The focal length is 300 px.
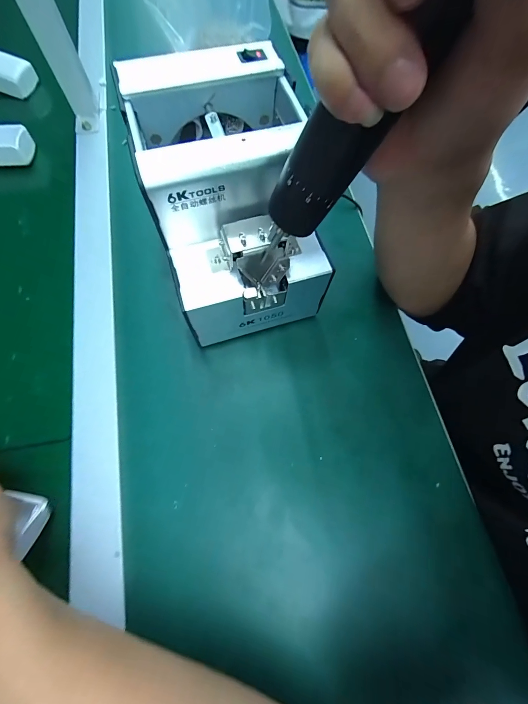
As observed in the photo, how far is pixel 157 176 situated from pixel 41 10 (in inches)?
12.70

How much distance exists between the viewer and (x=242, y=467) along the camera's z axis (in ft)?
0.909

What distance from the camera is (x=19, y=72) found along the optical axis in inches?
16.06

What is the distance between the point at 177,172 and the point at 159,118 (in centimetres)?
7.9

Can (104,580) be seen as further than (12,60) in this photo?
No

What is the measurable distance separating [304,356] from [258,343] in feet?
0.162

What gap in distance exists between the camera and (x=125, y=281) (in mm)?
323

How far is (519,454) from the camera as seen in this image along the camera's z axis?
226 millimetres

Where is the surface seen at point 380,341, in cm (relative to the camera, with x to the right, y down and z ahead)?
(12.0, -1.1, 30.9)

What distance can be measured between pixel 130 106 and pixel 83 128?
255 mm

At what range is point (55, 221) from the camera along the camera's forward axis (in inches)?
17.66

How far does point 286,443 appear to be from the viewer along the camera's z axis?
0.286m

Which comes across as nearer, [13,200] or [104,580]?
[104,580]

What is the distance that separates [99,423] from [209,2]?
49.0cm

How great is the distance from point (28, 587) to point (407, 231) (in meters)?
0.339

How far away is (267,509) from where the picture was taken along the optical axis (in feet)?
0.854

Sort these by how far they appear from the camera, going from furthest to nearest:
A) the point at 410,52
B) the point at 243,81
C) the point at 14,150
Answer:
the point at 14,150 > the point at 243,81 > the point at 410,52

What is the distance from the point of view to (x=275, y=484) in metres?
0.272

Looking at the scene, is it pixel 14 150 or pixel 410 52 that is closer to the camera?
pixel 410 52

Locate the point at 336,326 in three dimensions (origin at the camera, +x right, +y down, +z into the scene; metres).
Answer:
(0.076, -0.027, 0.313)

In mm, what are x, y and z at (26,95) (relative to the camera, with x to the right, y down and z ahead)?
(-338, -366, 426)

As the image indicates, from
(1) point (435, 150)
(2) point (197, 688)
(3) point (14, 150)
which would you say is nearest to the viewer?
(1) point (435, 150)

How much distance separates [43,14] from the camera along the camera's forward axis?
31.4 centimetres
